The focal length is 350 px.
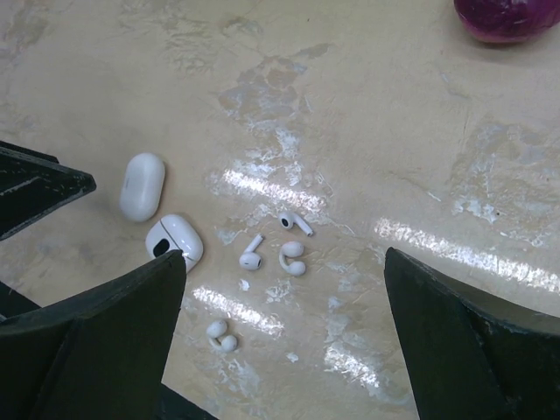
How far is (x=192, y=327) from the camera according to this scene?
300mm

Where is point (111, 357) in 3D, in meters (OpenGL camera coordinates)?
(-0.045, -0.036, -0.087)

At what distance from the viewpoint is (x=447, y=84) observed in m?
0.274

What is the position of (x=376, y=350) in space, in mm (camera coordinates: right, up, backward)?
(66, -99, -252)

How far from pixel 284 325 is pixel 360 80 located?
8.54 inches

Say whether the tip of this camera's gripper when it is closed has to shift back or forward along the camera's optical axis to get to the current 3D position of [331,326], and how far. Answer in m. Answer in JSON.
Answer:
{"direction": "forward", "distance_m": 0.116}

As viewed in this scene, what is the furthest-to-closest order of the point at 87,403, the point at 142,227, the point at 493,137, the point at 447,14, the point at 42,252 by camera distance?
the point at 42,252 > the point at 142,227 > the point at 447,14 > the point at 493,137 > the point at 87,403

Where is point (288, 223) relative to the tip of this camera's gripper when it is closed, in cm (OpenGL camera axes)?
(0.3, 1.1, -12.6)

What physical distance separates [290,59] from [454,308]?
294mm

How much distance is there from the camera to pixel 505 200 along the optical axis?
24.5 cm

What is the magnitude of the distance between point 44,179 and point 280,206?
17.2 cm

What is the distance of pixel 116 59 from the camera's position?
39.5 cm

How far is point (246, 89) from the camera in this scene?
332 millimetres

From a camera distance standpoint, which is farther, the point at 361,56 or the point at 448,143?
the point at 361,56

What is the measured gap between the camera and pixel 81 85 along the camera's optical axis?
0.405 m

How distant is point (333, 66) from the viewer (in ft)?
1.010

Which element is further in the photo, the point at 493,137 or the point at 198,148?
the point at 198,148

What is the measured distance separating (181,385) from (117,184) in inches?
8.23

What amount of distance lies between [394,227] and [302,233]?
0.073 m

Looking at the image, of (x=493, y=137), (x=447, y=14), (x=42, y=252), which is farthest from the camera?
(x=42, y=252)

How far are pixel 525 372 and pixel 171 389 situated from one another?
0.993 feet

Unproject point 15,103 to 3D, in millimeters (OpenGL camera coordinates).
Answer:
(-349, 144, -437)

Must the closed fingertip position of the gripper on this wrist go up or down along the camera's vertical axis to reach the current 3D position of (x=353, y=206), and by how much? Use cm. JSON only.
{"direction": "up", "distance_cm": 2.5}

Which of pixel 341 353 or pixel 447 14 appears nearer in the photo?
pixel 341 353

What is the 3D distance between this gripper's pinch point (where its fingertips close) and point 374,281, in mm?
136

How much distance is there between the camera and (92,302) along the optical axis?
0.284 ft

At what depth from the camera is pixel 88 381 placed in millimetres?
77
